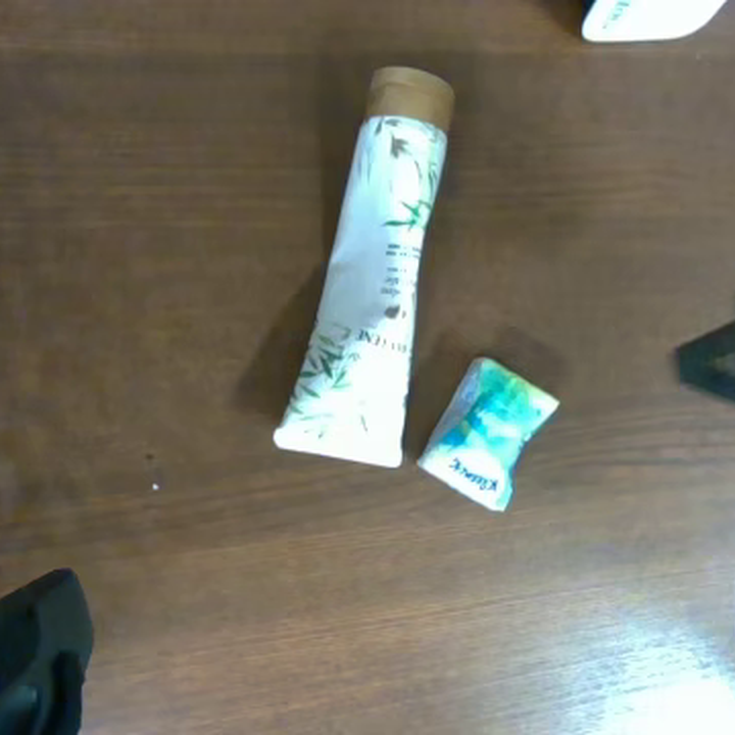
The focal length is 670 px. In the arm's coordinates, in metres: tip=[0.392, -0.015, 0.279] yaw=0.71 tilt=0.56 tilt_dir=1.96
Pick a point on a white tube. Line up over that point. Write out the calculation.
White tube: pixel (344, 421)
Spot straight below the gripper: (318, 464)
Offset right in the image ~ 0.011 m
Offset up in the image ~ 0.025 m
Image right, in the arm's axes = (cos(yaw), sin(yaw)) = (cos(0.71), sin(0.71)) = (0.758, 0.652)
Image up, in the arm's axes = (-sin(yaw), cos(yaw)) = (-0.652, 0.758)
Move = offset right * image right + offset up * image up = 0.011 * (0.758, 0.652) + 0.025 * (-0.652, 0.758) = (-0.008, 0.026) m
Target = tip + move = (0.392, -0.015) + (-0.008, 0.026) = (0.384, 0.011) m
Length of the move = sqrt((-0.008)**2 + 0.026**2) = 0.027 m
Lined up to begin with (within 0.02 m)? 0.027 >= 0.02, so no
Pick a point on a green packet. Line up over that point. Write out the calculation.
Green packet: pixel (497, 411)
Spot straight below the gripper: (318, 464)
Offset right in the image ~ 0.094 m
Offset up in the image ~ 0.031 m
Image right, in the arm's axes = (cos(yaw), sin(yaw)) = (cos(0.71), sin(0.71)) = (0.758, 0.652)
Image up, in the arm's axes = (-sin(yaw), cos(yaw)) = (-0.652, 0.758)
Move = offset right * image right + offset up * image up = 0.094 * (0.758, 0.652) + 0.031 * (-0.652, 0.758) = (0.051, 0.085) m
Target = tip + move = (0.392, -0.015) + (0.051, 0.085) = (0.443, 0.070) m
Length of the move = sqrt(0.051**2 + 0.085**2) = 0.099 m
Lined up to begin with (within 0.02 m)? 0.099 >= 0.02, so no
